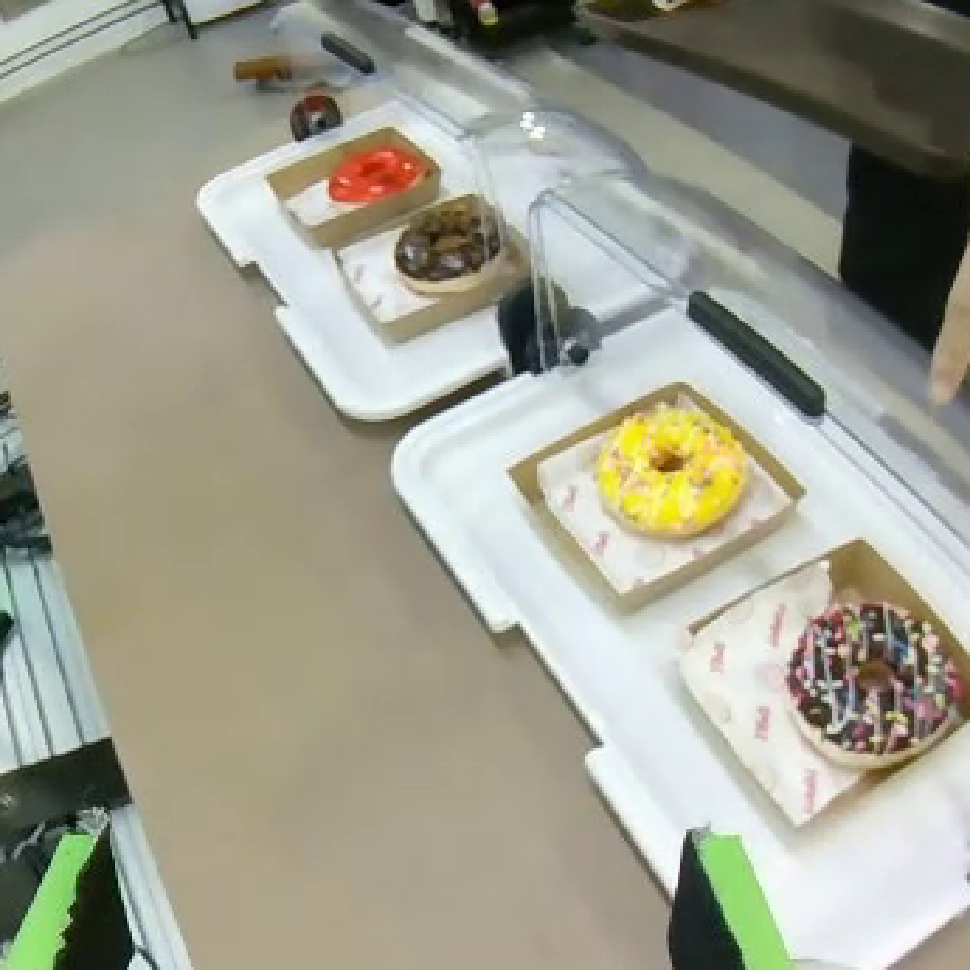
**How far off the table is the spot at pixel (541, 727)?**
0.0 centimetres

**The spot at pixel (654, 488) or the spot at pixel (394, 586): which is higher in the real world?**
the spot at pixel (654, 488)

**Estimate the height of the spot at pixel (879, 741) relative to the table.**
4.1 centimetres

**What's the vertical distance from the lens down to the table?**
51.0 centimetres

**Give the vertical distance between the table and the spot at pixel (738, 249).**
16.6 centimetres

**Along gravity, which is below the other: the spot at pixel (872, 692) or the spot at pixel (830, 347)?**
the spot at pixel (872, 692)

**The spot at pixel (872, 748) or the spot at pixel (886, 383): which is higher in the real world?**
the spot at pixel (886, 383)

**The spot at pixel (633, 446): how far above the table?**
3.6 centimetres

